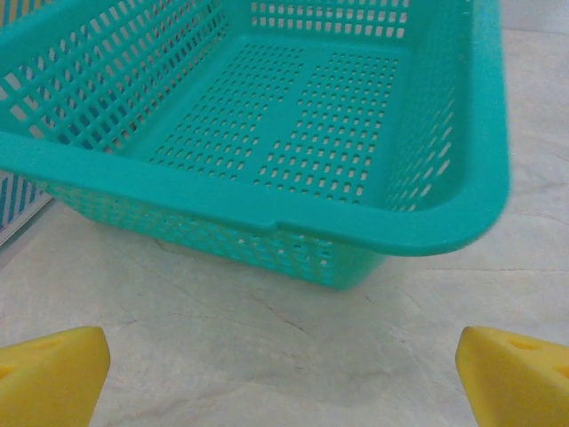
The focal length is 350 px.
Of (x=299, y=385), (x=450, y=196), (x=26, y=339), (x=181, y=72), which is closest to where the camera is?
(x=450, y=196)

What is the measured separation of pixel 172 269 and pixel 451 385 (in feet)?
0.531

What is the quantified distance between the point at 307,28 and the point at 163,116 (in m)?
0.188

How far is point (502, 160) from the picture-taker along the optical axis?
10.9cm

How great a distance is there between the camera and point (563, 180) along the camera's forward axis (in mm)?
238

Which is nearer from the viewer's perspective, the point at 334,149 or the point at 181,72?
the point at 334,149

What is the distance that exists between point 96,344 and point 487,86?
0.159m

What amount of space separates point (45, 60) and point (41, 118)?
34 millimetres

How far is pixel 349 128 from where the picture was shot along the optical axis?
0.925 ft

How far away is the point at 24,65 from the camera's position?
0.649ft

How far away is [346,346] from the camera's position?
177 mm

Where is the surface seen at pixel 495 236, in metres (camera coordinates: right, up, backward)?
(0.133, -0.013, -0.213)

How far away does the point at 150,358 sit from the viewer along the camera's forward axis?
7.10 inches

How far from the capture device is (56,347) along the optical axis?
0.253ft

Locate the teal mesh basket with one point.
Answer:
(268, 207)

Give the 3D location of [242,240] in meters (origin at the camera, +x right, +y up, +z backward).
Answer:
(-0.018, -0.012, -0.166)

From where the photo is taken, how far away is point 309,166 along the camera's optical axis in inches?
10.15

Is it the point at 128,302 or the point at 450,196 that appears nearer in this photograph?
the point at 450,196
